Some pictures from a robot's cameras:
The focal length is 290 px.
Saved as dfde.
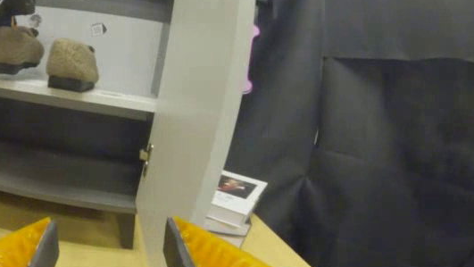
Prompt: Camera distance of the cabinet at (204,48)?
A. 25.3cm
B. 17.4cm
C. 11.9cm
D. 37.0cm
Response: A.

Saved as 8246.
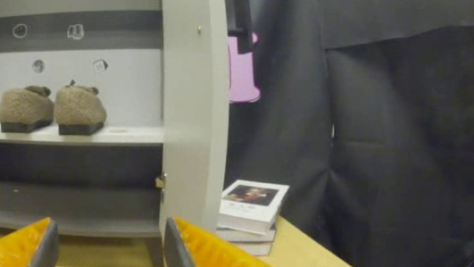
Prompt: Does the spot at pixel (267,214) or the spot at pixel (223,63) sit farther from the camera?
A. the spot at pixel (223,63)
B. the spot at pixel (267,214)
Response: B.

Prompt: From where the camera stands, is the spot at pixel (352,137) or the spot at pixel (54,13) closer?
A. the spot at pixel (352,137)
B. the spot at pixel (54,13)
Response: B.

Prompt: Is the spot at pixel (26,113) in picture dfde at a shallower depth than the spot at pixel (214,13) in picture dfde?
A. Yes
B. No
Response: B.

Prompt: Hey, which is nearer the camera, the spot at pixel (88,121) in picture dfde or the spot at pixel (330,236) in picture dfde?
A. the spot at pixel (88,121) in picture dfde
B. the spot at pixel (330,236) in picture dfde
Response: A.

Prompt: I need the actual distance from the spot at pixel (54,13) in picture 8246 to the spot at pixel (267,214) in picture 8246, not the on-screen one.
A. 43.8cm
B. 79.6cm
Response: B.

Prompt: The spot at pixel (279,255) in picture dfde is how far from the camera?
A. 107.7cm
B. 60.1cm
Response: B.

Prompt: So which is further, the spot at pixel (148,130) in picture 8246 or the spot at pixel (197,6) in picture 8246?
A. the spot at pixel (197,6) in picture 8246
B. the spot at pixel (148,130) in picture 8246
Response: B.

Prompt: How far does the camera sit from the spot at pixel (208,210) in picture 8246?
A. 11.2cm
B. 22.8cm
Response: B.

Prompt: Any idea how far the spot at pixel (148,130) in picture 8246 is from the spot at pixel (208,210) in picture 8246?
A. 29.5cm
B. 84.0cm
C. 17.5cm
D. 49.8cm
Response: A.

